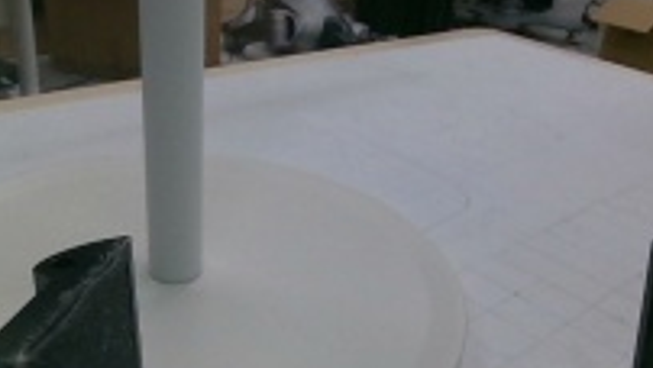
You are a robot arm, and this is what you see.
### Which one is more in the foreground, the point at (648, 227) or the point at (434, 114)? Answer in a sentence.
Between the point at (648, 227) and the point at (434, 114), the one that comes first in depth is the point at (648, 227).

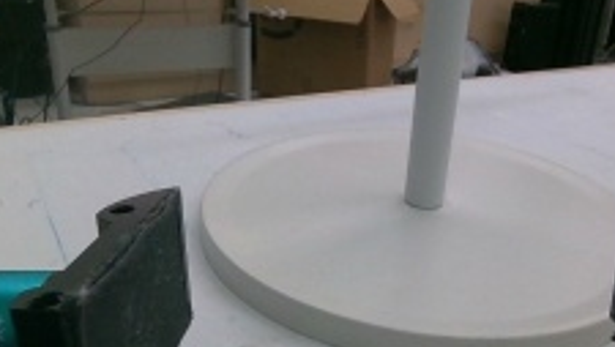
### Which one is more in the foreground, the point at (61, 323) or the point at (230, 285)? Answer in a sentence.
Between the point at (61, 323) and the point at (230, 285), the one that comes first in depth is the point at (61, 323).

